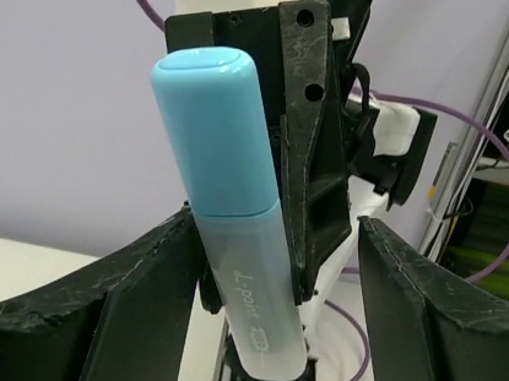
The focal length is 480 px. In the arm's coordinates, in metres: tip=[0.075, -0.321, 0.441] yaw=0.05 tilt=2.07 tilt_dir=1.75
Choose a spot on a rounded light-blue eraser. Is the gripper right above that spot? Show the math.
Rounded light-blue eraser: pixel (206, 87)
Spot straight below the gripper: (277, 229)
Offset right in the image ≈ -0.024 m
Offset up in the image ≈ -0.034 m, after correcting for the viewing angle (in raw pixels, the point is above the landing spot)
Image right, in the arm's axes = (cos(yaw), sin(yaw)) = (cos(0.05), sin(0.05)) = (0.999, 0.050)
Image up, in the arm's axes = (-sin(yaw), cos(yaw)) = (-0.050, 0.999)
Move = offset right · image right + offset up · image up = -0.024 · (0.999, 0.050) + (-0.034) · (-0.050, 0.999) = (-0.022, -0.035) m
New position = tip + move = (0.075, -0.321) + (-0.022, -0.035) = (0.053, -0.356) m
Distance to move = √((-0.022)² + (-0.035)²) = 0.041 m
Lined up (within 0.02 m)? 0.041 ≥ 0.02, so no
